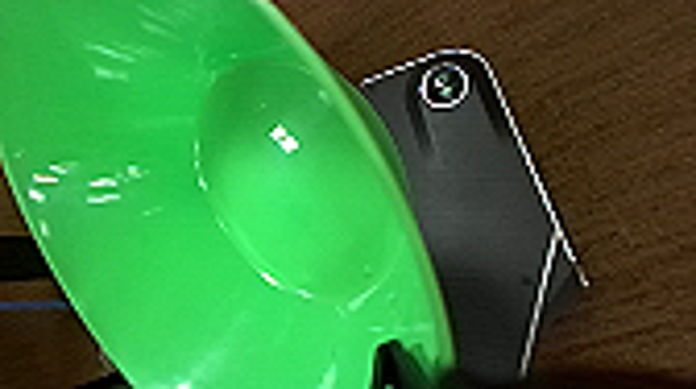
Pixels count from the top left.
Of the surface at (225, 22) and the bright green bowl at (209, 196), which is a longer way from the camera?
The bright green bowl at (209, 196) is further.
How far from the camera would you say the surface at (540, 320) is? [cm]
Estimated at 36.2 cm.
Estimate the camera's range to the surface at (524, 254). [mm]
It's about 380 mm away.
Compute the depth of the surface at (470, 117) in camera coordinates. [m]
Around 0.434 m.
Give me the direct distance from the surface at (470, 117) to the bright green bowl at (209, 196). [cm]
My estimate is 33.1 cm.
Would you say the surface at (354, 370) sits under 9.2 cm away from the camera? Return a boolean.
False
